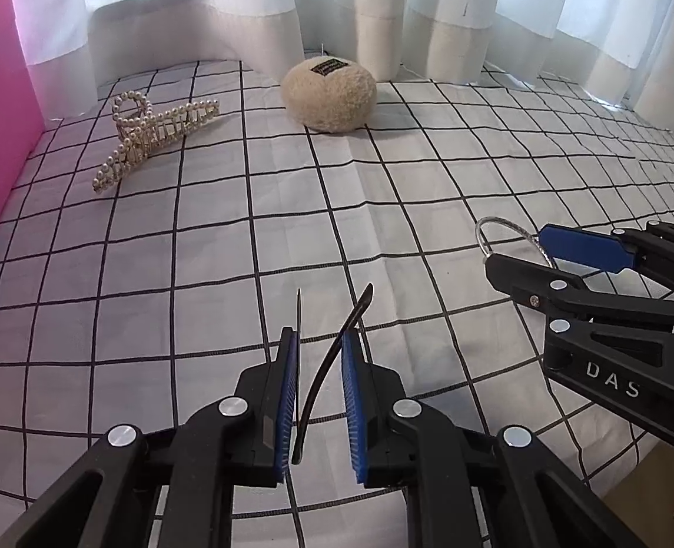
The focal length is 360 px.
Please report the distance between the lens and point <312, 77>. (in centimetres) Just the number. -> 23.0
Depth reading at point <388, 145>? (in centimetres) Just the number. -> 25.4
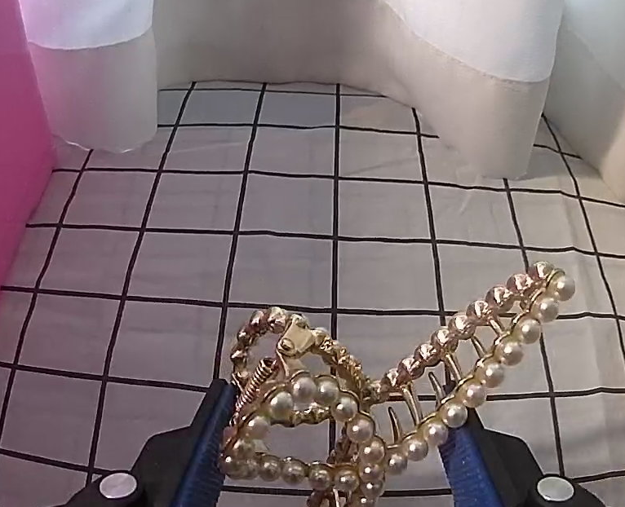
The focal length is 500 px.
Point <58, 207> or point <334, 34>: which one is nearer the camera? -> point <58, 207>
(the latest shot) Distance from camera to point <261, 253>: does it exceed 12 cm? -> Yes
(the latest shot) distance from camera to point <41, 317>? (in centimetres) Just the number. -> 20.5
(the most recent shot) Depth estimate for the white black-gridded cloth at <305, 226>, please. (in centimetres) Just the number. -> 23.9
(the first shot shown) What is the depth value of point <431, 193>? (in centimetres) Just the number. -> 23.2
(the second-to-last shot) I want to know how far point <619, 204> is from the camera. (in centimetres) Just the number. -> 25.2
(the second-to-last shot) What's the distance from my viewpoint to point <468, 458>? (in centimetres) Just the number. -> 6.7
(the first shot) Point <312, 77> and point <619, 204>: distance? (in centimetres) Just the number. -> 29.0
